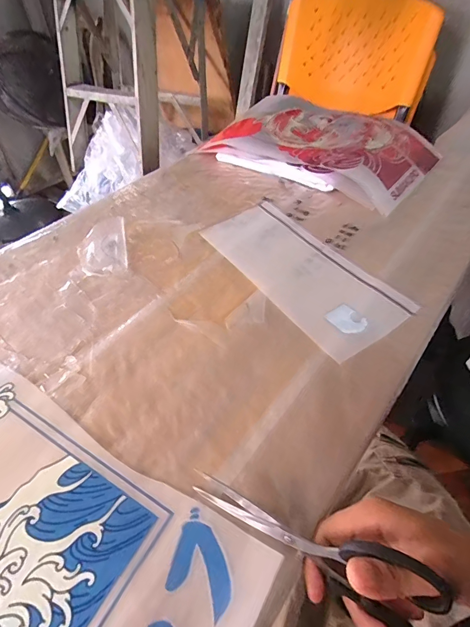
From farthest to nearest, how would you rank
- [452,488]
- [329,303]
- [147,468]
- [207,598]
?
[452,488]
[329,303]
[147,468]
[207,598]

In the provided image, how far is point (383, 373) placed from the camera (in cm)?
36.6

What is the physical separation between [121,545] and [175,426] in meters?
0.10

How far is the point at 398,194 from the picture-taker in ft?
1.96

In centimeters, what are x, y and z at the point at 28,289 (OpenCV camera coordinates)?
(-27.4, -3.2, 48.6)

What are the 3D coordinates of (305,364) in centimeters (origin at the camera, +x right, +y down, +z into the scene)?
(7.3, 5.3, 38.1)

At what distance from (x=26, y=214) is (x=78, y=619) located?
7.300 ft

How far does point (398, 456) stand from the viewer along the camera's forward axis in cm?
58.9

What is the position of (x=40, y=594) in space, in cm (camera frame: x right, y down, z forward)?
(-14.0, 20.2, 26.4)

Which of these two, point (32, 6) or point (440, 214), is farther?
point (32, 6)

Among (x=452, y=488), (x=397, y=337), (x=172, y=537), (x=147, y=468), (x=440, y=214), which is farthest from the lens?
(x=452, y=488)

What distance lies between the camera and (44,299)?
47.2cm

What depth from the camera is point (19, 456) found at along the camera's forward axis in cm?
33.1

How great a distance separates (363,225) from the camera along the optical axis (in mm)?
551

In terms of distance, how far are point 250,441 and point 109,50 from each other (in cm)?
191.4

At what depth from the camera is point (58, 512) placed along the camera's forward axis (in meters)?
0.30

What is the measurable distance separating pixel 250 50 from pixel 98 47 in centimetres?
85.5

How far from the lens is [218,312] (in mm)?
445

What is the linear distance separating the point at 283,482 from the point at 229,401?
0.294 ft

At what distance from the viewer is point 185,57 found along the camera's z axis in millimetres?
1232

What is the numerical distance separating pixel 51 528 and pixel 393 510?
0.26 meters

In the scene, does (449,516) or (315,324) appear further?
(449,516)

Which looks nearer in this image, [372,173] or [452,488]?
[372,173]
